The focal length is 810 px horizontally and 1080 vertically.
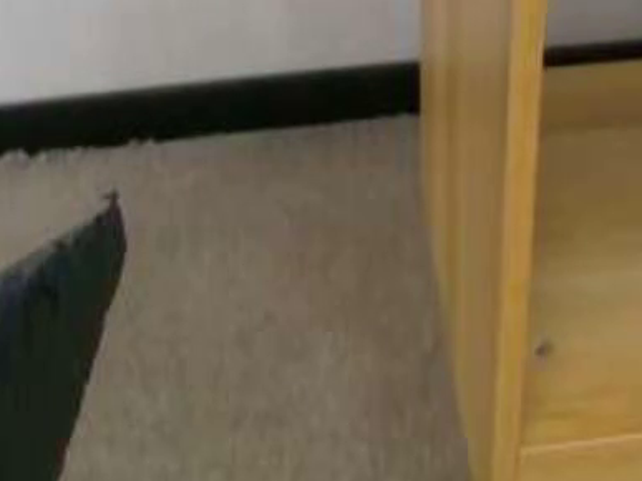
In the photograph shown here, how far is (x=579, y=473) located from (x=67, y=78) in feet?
2.172

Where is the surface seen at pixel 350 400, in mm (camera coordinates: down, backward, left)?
(99, -664, -27)

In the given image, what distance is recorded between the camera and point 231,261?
0.795 meters

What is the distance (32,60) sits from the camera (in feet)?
2.993

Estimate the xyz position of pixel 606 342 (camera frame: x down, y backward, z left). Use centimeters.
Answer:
(5.4, -54.5, -20.0)

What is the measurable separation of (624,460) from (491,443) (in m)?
0.087

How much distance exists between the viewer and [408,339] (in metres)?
0.702

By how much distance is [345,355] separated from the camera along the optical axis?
0.698 meters

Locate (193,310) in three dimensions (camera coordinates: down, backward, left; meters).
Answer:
(0.049, -0.754, 0.115)

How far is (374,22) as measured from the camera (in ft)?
2.942

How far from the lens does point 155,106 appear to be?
930 mm

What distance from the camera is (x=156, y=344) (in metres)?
0.729

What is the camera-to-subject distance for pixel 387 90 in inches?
36.39

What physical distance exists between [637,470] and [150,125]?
2.057 feet

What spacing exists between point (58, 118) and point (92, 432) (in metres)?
0.364

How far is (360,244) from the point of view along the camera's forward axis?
79.4 cm

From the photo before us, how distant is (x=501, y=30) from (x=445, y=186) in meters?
0.263

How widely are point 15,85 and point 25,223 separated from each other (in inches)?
5.25
